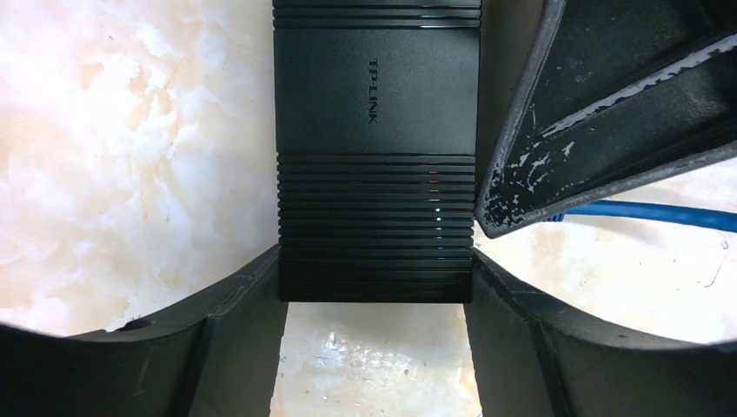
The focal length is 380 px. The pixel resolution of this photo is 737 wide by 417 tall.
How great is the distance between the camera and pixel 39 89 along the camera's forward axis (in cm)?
14.1

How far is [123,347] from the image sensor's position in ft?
0.161

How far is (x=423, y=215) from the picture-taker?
12.3 centimetres

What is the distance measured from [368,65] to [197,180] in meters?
0.082

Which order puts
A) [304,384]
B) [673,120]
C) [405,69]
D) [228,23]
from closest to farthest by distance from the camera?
1. [673,120]
2. [405,69]
3. [228,23]
4. [304,384]

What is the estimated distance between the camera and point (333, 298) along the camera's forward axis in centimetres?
12.6

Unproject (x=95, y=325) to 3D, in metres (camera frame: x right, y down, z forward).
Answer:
(-0.117, 0.049, 0.155)

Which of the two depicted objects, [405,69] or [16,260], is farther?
[16,260]

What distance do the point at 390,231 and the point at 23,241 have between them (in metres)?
0.149

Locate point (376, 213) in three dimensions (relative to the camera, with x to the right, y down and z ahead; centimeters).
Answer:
(0.1, 0.2, 12.3)

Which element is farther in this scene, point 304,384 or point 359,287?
point 304,384

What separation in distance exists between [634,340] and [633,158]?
0.180 ft

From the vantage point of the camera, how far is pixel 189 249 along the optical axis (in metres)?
0.152

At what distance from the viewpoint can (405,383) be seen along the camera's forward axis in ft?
0.534

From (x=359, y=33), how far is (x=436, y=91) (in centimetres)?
3.0

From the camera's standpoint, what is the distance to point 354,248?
0.408ft

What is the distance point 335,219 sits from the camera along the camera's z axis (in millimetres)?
123

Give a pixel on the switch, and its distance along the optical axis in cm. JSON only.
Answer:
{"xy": [375, 148], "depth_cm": 12.0}
